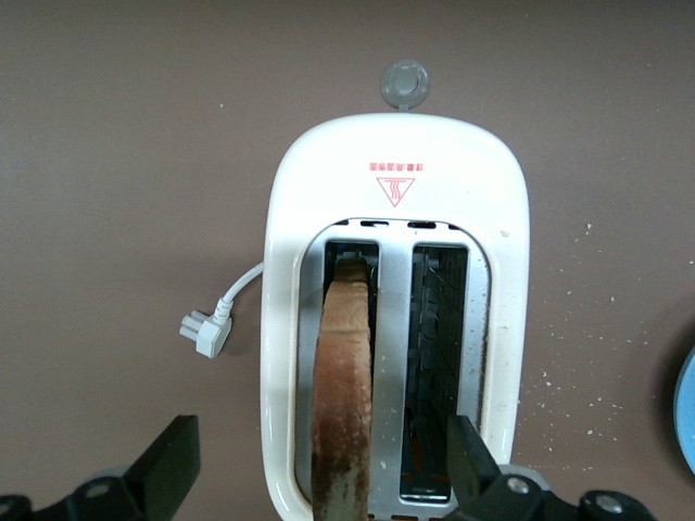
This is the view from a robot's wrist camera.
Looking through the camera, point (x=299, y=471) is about 20.9 centimeters away.
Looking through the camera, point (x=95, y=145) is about 35.5 centimeters away.
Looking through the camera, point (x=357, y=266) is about 22.5 centimeters away.
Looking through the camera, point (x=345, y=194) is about 19.1 centimeters away.
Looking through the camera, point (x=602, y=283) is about 34.8 centimeters away.
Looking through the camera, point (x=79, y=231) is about 36.3 centimeters away.
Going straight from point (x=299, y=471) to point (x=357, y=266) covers 10.8 centimeters.
